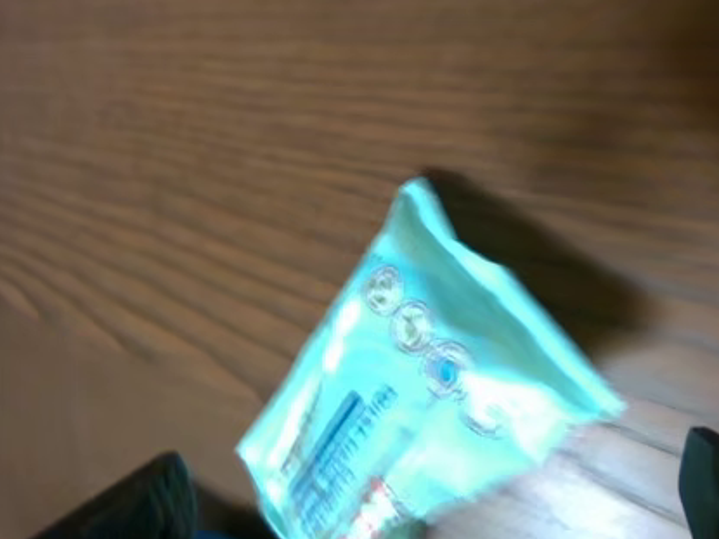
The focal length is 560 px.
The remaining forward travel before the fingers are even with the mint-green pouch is 5.0 cm.
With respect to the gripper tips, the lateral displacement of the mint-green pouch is 0.4 cm to the right.
